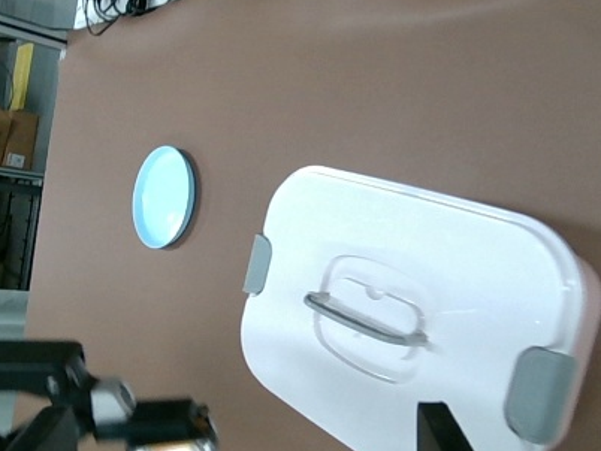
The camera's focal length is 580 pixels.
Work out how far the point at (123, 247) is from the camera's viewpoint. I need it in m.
1.17 m
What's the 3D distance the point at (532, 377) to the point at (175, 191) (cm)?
74 cm
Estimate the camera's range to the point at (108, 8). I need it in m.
1.28 m
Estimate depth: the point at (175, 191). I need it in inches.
40 in
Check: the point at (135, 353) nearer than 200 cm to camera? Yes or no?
yes
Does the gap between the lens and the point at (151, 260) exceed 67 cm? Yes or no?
yes
